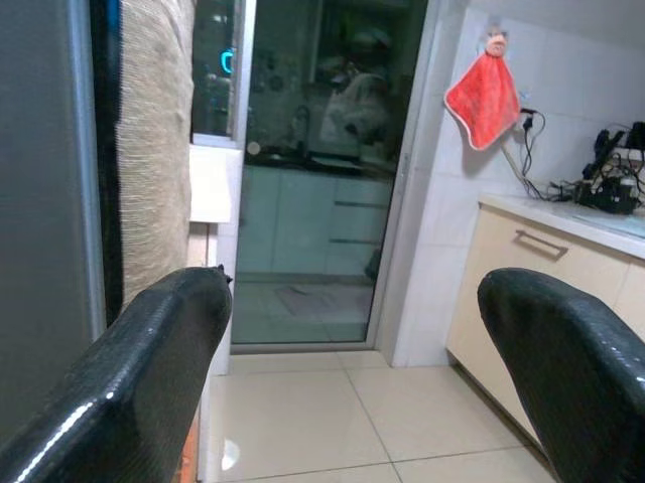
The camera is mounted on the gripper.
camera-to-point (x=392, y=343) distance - 1456 millimetres
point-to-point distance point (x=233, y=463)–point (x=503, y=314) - 1132 millimetres
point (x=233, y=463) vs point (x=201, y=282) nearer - point (x=201, y=282)
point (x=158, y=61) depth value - 249 millimetres
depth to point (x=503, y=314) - 92 millimetres
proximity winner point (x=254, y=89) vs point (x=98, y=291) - point (x=98, y=291)
